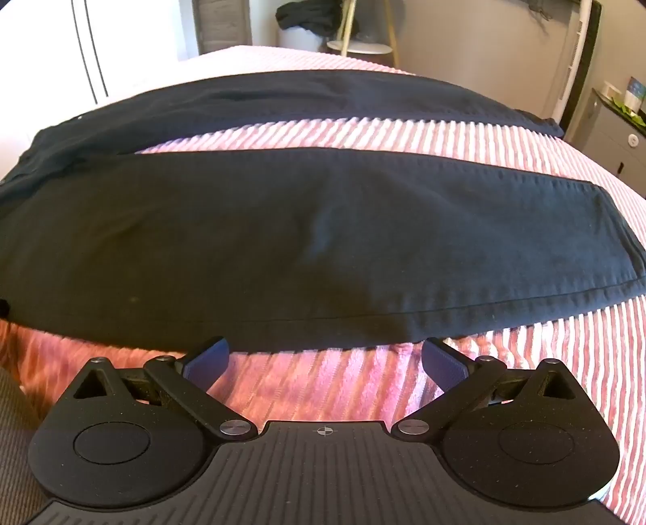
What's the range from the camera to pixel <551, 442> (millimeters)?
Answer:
Looks like 45 mm.
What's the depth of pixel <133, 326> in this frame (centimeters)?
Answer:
17.9 cm or so.
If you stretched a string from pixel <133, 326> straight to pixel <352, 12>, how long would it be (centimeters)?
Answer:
Around 188.0 cm, point to point.
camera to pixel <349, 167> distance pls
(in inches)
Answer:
The camera is 10.9 in from pixel <349, 167>.
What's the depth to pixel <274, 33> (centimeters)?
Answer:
192.5 cm or so.
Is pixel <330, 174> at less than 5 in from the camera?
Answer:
Nope
